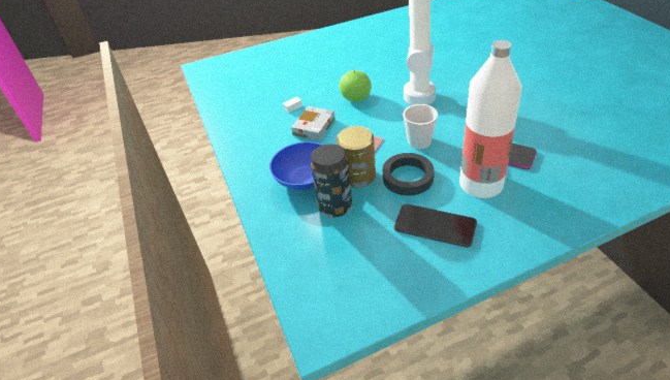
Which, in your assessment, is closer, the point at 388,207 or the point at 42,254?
the point at 388,207

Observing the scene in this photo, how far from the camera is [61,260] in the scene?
2.219 meters

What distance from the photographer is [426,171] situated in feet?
3.244

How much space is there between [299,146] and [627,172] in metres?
0.684

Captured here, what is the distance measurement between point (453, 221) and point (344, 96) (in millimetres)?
467

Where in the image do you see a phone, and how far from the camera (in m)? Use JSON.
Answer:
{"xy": [436, 225], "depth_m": 0.905}

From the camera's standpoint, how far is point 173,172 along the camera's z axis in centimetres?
257.7

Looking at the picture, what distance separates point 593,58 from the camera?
128.2 centimetres

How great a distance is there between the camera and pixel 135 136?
122.4 cm

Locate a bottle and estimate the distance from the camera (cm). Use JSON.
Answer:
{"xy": [490, 124], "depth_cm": 82.9}

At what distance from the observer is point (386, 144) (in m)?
1.103

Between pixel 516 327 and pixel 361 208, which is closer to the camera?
pixel 361 208

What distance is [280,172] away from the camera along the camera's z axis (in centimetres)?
104.2

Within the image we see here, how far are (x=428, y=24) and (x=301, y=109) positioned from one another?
376mm

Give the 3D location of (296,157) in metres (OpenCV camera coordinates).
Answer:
(-0.083, -0.072, 1.072)

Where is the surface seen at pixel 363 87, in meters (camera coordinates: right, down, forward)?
(0.072, -0.252, 1.184)

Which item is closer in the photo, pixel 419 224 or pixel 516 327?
pixel 419 224

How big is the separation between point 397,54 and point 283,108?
39.4cm

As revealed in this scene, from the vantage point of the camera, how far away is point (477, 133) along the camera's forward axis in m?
0.857
